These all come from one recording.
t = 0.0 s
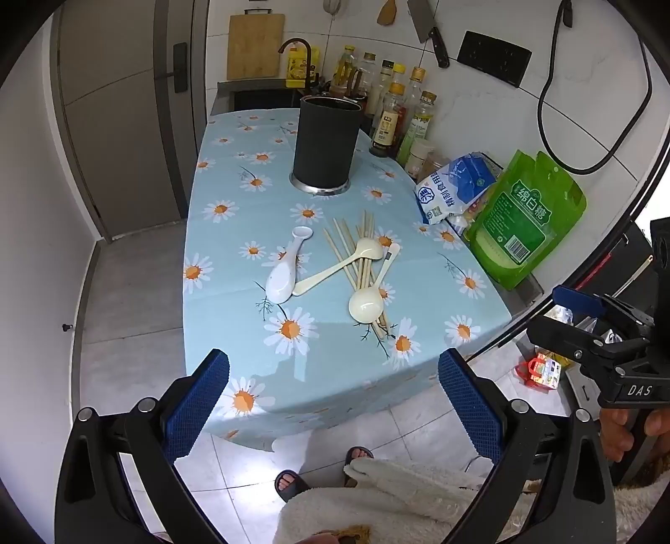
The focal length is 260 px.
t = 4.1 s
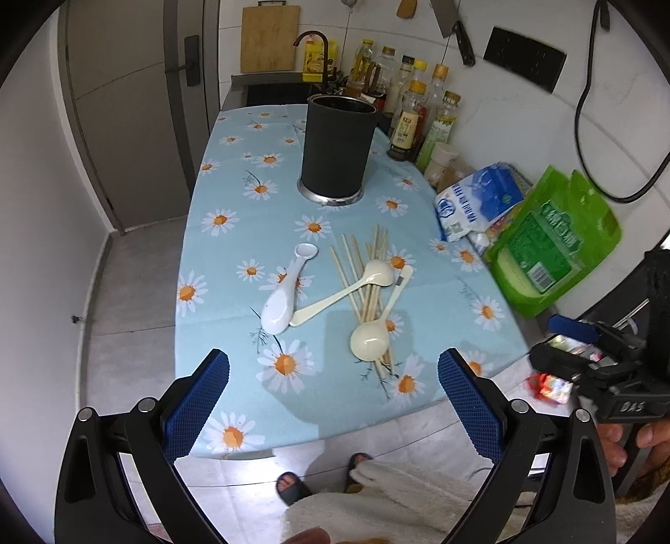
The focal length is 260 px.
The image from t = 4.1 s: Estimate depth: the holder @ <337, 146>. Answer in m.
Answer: 0.34 m
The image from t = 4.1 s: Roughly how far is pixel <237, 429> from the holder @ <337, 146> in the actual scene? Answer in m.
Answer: 0.37 m
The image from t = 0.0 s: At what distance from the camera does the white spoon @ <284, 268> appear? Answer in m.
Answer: 0.31 m
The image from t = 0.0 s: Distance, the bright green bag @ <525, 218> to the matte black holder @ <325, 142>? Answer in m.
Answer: 0.35 m
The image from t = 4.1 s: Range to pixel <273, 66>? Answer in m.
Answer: 0.88 m
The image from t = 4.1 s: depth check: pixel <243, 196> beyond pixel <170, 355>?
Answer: no
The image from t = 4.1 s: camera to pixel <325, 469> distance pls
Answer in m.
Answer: 0.87 m
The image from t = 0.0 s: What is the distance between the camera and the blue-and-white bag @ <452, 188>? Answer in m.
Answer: 0.44 m
